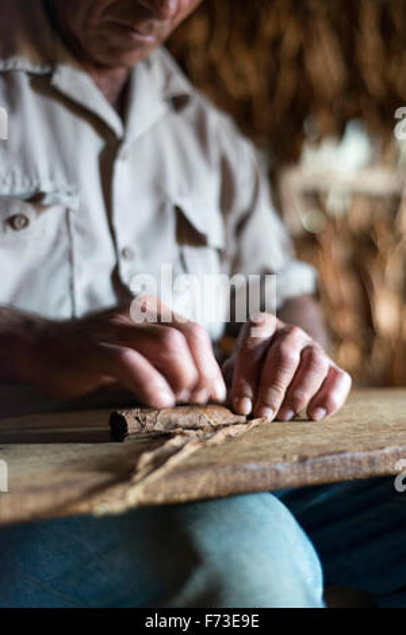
Is pixel 29,125 nearer the camera than the rolled cigar is?

No.

Estimate how far from the lens pixel 294,474 is.

62.3 cm.

What's the z-distance of pixel 62,534 from the camera?

68.5 cm.

what is distance between the rolled cigar at pixel 171,420 and pixel 294,474

12.0 cm.

Checking: how far is pixel 91,236 from my camera right now?

101.9 cm.

